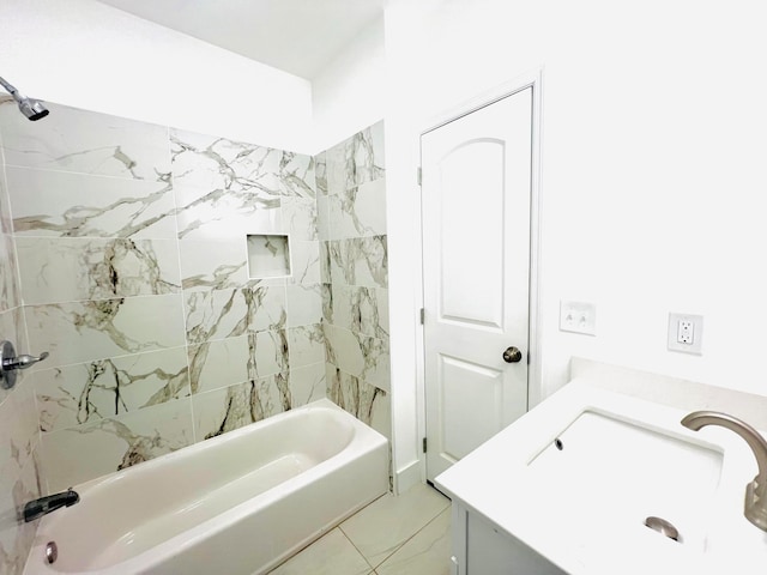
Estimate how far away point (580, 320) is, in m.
1.090
